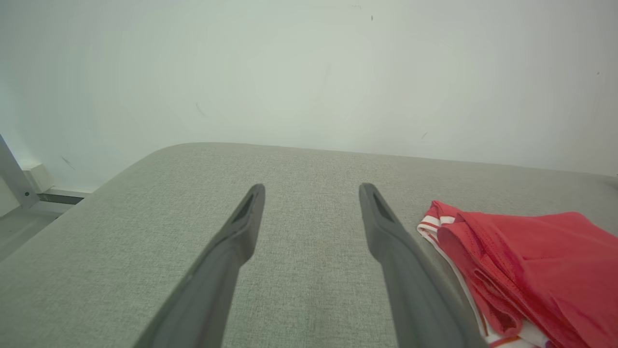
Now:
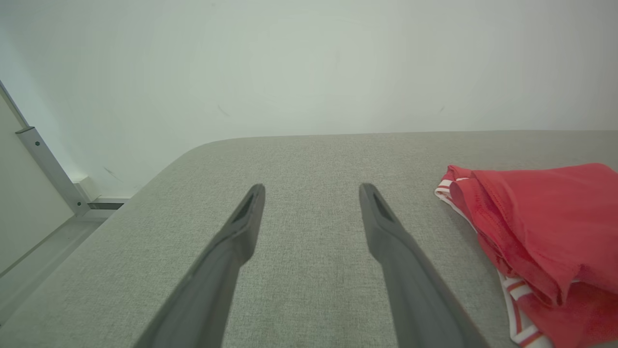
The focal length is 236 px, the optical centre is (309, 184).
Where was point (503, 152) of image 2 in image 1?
[483, 188]
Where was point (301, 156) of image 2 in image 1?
[280, 172]
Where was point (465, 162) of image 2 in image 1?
[447, 195]
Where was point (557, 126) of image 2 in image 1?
[528, 163]
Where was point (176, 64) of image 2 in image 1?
[154, 54]
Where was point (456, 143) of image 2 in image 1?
[438, 174]
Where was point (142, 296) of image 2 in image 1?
[73, 332]
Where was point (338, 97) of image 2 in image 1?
[324, 111]
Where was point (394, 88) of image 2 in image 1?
[380, 109]
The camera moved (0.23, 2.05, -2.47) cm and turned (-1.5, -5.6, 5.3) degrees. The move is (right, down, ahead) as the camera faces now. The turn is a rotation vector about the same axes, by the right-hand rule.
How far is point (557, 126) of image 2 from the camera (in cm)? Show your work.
Match in image 1: (528, 163)
Lens distortion: too large to triangulate
Estimated depth ~ 59.7 cm
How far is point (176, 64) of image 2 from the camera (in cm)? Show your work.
Match in image 1: (154, 54)
Lens distortion: small
Without the rotation = (154, 54) rotated by (1.5, 5.6, -5.3) degrees = (172, 67)
Parallax in x = 172 - 176 = -4 px, too small to triangulate
Estimated depth ~ 59.3 cm
